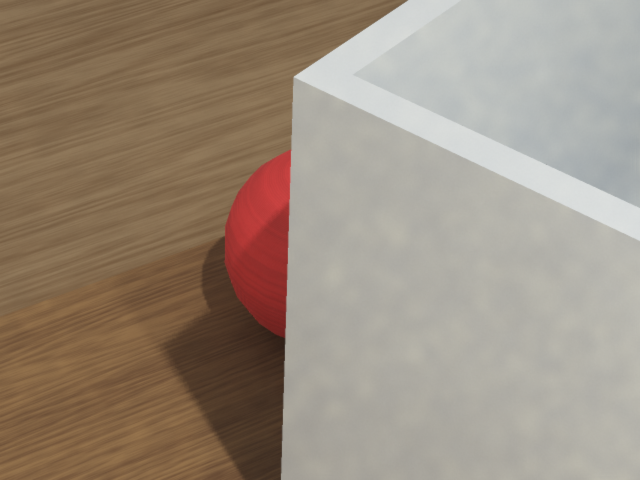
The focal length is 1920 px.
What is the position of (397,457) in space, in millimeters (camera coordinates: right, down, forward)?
(22, 62, 544)

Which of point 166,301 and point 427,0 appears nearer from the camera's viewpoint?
point 427,0

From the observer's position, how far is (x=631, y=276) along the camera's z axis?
453mm

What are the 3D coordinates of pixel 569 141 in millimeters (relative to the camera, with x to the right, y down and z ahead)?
(82, -32, 628)

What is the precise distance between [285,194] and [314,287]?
4.32 inches

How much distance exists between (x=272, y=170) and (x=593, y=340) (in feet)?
0.66

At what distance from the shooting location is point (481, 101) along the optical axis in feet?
1.85

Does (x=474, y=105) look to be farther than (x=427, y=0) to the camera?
Yes

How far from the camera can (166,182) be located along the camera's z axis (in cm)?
226.9

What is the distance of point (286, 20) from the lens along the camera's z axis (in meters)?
2.56

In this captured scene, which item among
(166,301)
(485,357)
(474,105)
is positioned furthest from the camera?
(166,301)

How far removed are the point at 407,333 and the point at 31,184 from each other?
1.78m

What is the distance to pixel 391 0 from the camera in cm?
260.7

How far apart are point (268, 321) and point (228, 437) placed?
0.04m

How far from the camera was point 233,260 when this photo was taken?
2.123 feet

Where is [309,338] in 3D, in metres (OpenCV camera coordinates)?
(-0.003, 0.028, 0.543)

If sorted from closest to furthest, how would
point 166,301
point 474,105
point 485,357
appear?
point 485,357 → point 474,105 → point 166,301

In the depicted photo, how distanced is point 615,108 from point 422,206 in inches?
7.08

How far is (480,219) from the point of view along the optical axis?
0.48m

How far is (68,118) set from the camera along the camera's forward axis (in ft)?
7.76

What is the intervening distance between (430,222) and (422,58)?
2.24 inches

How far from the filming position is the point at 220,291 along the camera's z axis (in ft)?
2.27
